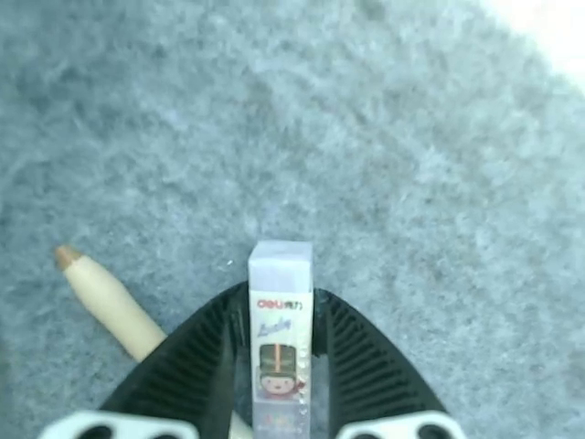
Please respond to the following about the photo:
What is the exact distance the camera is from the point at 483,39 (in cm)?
10.8

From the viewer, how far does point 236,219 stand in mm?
116

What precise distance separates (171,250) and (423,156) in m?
0.076

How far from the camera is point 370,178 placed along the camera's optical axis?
0.115 meters

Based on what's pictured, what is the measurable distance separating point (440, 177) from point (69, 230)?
0.344 feet

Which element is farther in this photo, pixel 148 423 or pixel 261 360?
pixel 261 360

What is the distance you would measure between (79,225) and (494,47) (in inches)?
4.80

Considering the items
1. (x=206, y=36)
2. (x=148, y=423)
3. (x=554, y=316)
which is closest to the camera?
(x=148, y=423)

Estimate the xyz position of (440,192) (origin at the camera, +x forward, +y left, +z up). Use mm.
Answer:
(116, -39, 8)

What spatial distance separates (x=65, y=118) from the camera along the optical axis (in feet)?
0.356

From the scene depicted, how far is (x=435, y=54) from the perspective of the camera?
4.25 inches

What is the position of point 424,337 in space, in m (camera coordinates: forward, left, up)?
(0.126, -0.037, -0.036)

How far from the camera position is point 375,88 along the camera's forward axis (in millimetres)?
109

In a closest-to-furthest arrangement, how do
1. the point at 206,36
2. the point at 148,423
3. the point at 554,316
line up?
1. the point at 148,423
2. the point at 206,36
3. the point at 554,316

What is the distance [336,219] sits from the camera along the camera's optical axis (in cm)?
11.7

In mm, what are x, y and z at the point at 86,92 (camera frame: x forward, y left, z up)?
(107, 56, 33)

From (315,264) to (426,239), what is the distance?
0.033m

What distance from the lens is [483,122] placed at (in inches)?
4.43

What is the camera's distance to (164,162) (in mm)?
112

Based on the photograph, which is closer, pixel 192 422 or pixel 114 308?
pixel 192 422

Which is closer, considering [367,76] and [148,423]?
[148,423]

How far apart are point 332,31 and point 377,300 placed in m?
0.076

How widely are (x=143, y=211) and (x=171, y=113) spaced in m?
0.028
